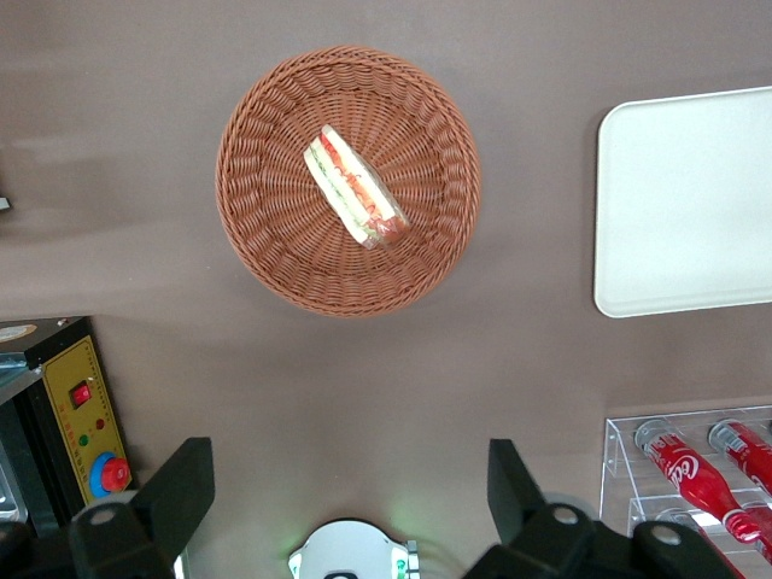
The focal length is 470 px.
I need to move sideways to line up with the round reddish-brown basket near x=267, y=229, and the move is 13.3 centimetres to the left.
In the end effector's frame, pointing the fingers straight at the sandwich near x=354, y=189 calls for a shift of 2.1 centimetres to the left and 10.6 centimetres up.
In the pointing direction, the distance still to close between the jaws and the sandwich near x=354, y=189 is 33.0 centimetres.
